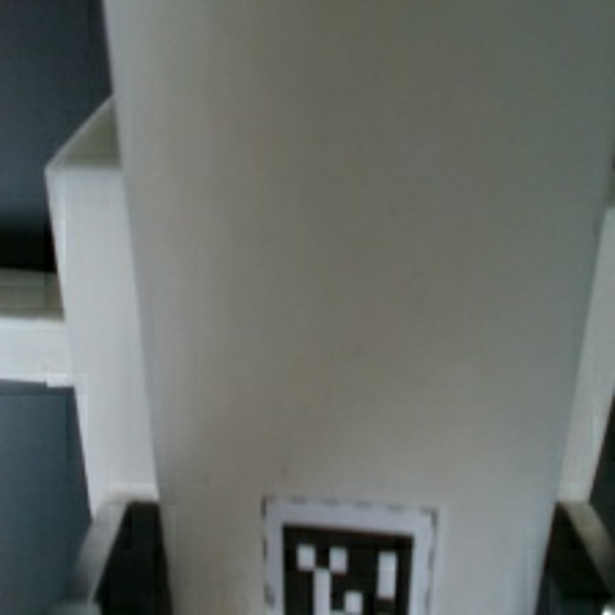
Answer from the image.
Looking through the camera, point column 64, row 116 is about two hundred fourteen millimetres away.
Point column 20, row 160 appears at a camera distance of two hundred twenty millimetres.
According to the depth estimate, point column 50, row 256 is two hundred thirty millimetres from the camera.
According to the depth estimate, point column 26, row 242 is two hundred twenty-eight millimetres from the camera.
